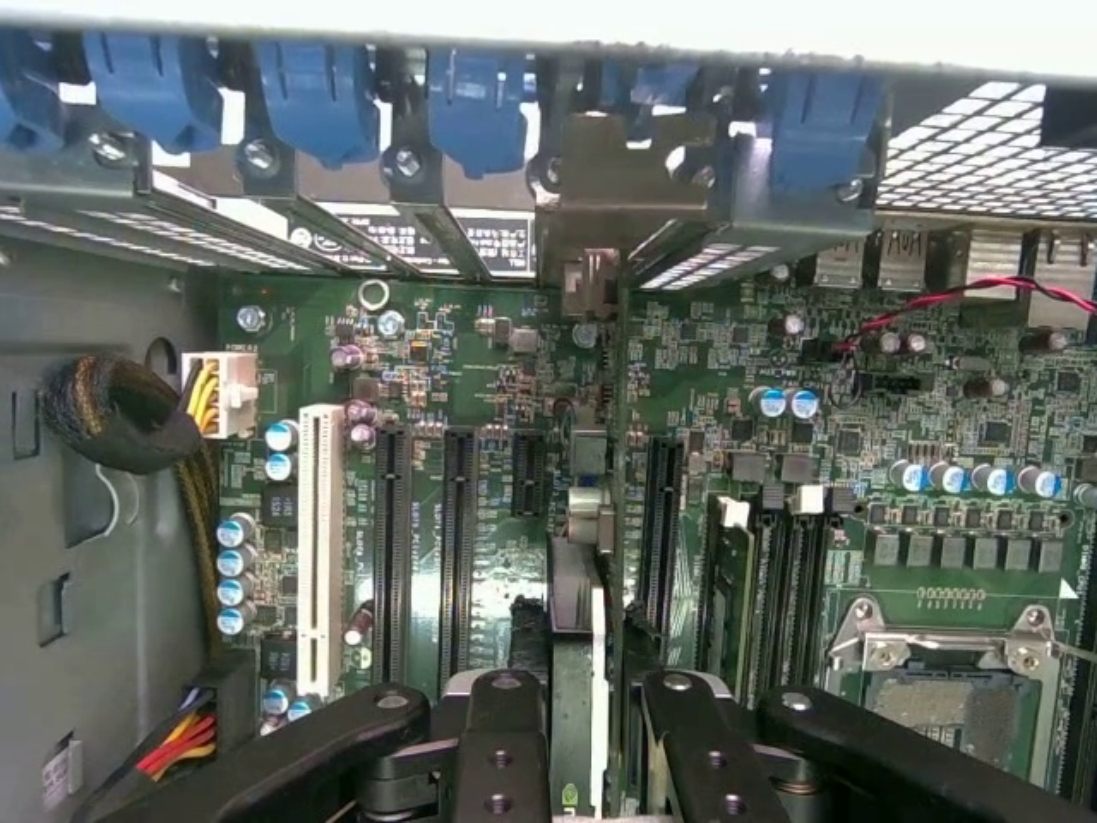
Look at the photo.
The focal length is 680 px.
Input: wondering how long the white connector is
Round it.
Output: Approx. 0.09 metres
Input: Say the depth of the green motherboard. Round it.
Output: Approx. 0.20 metres
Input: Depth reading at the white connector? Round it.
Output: Approx. 0.20 metres
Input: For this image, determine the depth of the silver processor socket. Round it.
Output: Approx. 0.21 metres
